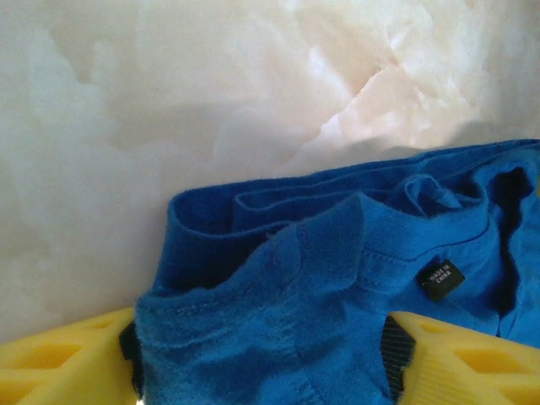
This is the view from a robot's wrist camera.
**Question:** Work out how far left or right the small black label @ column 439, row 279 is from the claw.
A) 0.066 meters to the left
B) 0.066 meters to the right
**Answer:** B)

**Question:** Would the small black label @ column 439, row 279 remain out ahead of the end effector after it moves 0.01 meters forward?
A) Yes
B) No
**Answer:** A)

